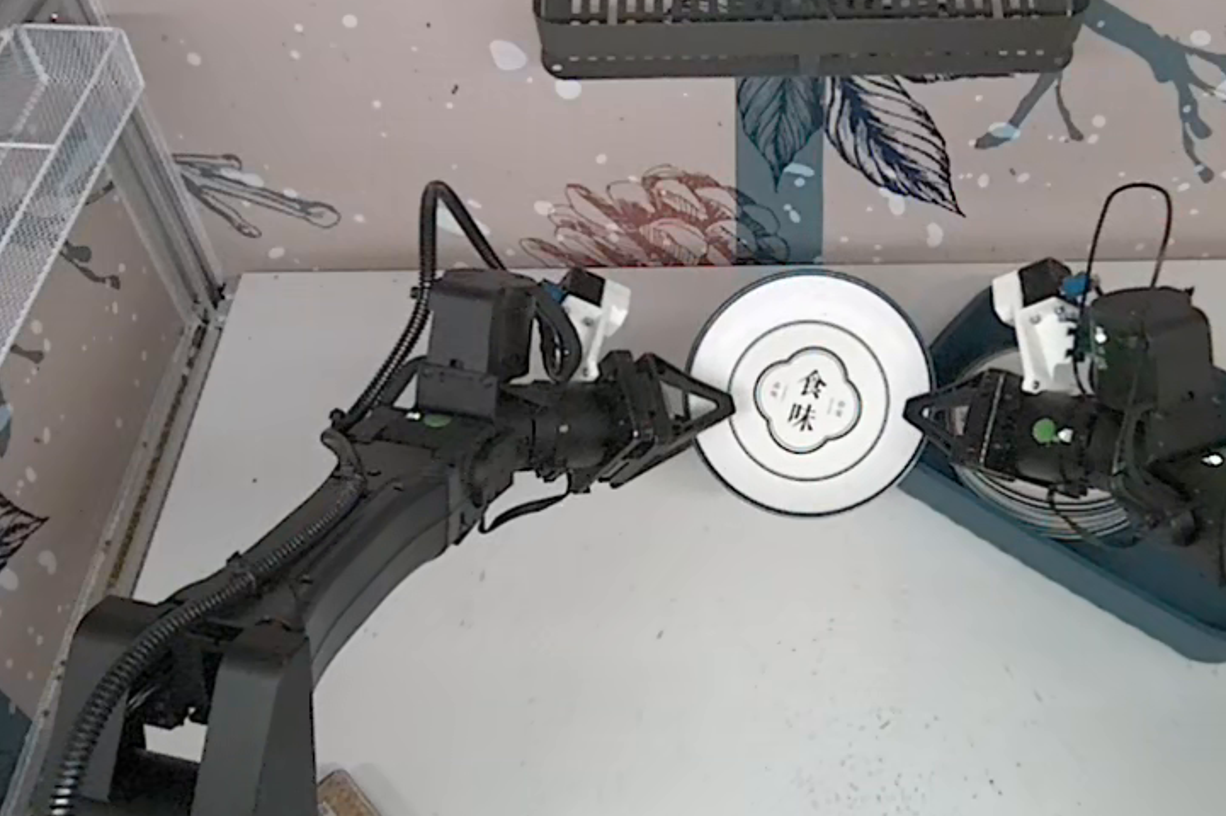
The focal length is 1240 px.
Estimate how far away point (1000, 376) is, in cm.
77.7
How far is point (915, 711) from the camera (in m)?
0.936
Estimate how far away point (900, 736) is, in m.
0.926
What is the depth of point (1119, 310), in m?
0.717
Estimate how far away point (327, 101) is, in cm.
111.6
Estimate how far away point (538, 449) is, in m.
0.774
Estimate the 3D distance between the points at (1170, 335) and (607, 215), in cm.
66.4
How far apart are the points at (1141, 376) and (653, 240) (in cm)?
64.1
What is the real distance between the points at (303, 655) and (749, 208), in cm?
79.9
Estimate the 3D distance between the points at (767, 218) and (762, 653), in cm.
45.9
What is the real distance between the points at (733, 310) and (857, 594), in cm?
27.0
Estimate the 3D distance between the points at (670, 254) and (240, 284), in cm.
43.2
